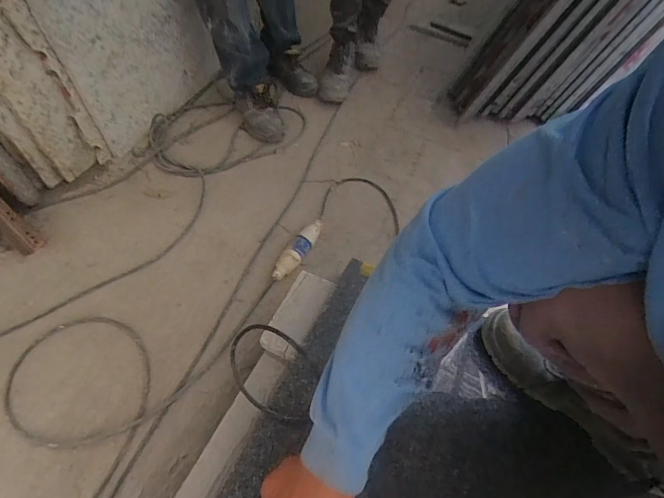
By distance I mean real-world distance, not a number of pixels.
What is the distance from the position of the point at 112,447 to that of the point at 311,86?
1.30 m

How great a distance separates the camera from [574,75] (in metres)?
1.32

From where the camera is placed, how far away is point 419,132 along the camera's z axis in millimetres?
1327

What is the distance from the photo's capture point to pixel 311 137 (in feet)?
4.13

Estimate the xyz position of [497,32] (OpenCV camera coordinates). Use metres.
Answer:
(0.539, -0.715, 1.289)

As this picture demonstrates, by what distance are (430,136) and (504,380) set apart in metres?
0.93

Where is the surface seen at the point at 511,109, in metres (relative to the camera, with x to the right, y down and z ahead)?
(0.630, -0.494, 1.387)

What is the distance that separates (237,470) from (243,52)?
1.09 m

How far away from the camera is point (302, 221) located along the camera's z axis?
1022 mm

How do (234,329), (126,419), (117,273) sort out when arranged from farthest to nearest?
(117,273), (234,329), (126,419)

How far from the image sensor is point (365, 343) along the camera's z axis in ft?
1.11

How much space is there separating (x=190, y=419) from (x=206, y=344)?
0.15m

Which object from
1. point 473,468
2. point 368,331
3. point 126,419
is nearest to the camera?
point 368,331

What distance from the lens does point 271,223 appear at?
1.02 m

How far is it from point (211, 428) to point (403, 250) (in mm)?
585

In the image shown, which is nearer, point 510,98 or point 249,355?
point 249,355

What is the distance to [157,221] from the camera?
0.96m

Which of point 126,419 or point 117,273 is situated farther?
point 117,273

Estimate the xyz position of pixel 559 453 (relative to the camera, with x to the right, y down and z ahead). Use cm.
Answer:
(31.9, 29.1, 56.2)

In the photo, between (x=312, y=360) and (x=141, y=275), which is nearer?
(x=312, y=360)

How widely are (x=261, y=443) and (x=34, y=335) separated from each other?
1.892 feet

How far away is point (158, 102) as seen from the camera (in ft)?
3.88

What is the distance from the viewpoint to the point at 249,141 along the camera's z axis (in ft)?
3.92
